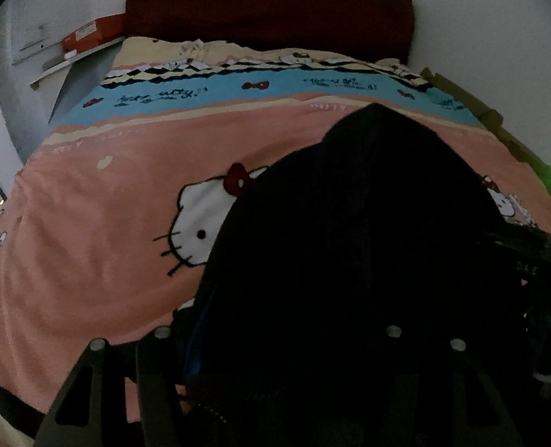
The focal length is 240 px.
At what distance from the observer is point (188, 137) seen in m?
0.343

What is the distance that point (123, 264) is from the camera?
0.186 metres

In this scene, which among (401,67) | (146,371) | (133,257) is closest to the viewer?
(146,371)

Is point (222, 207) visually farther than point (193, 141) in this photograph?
No

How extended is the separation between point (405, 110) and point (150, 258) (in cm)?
71.0

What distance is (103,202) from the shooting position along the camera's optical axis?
0.232m

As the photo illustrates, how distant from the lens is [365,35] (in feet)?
2.729

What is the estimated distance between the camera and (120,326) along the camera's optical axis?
145mm

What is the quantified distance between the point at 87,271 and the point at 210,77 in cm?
60.8

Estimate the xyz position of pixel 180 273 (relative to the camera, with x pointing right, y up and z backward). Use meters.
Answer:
(-0.082, -0.043, -0.190)

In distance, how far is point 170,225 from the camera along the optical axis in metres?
0.225

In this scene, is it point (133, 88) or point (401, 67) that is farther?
point (401, 67)

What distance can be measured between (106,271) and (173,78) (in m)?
0.634

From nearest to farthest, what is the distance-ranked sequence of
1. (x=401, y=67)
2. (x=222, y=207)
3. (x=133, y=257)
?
(x=133, y=257) < (x=222, y=207) < (x=401, y=67)

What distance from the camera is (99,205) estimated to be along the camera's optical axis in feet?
0.746

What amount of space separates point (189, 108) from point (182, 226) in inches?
13.37

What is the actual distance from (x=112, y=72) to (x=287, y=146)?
850 millimetres

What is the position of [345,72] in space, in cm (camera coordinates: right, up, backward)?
(24.4, 53.3, -68.3)

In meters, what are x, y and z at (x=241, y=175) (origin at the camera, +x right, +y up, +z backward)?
(-0.042, 0.059, -0.285)

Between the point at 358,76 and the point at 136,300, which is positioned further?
the point at 358,76

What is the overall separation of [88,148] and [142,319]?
359mm

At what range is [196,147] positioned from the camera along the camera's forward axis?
1.059 ft

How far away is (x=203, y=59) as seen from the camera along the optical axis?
672mm
